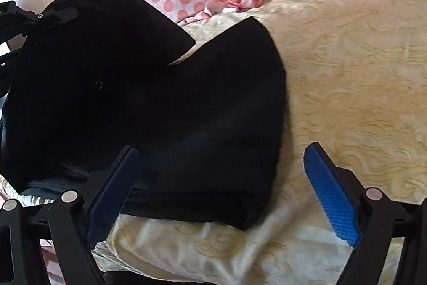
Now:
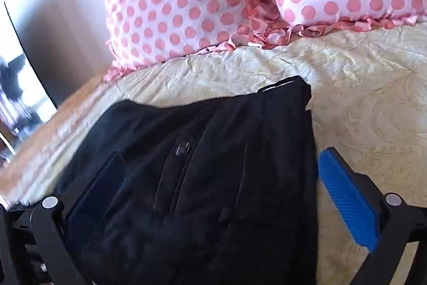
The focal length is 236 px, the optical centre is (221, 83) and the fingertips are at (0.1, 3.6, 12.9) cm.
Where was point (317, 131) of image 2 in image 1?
[288, 59]
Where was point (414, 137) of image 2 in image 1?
[381, 52]
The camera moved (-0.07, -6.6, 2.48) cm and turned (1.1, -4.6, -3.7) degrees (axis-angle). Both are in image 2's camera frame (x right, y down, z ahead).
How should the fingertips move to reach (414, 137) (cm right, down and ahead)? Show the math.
In image 1: (381, 52)
Lens distortion: too large to triangulate
Depth ≈ 15.8 cm
Right of the camera ≈ 17.8 cm
Down from the camera ≈ 5.0 cm
From the fingertips = (right, down, depth) - fingertips = (17.8, 5.0, 15.8) - (0.1, 3.6, 12.9) = (17.7, 1.4, 2.9) cm
Between the fingers? no
